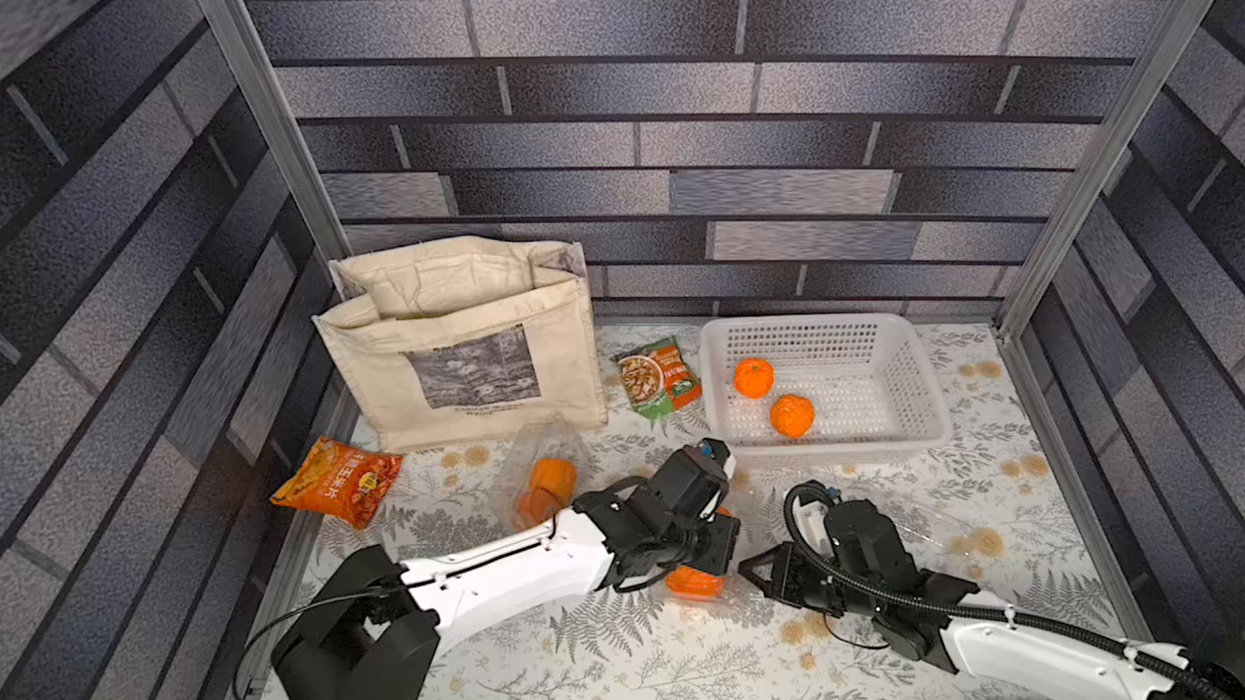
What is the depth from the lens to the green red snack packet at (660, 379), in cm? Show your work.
Opposite edges: (644, 347), (675, 411)
True span: about 12.7 cm
Apparent span = sqrt((675 - 644)^2 + (411 - 347)^2) = 71 px
Focal length: about 670 px
Depth = focal length * true span / apparent span = 670 * 12.7 / 71 = 119.8 cm
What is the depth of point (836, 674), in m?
0.845
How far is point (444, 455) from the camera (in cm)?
105.3
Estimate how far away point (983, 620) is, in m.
0.584
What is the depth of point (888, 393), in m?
1.112
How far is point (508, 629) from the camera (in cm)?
88.0
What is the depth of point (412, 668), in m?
0.434
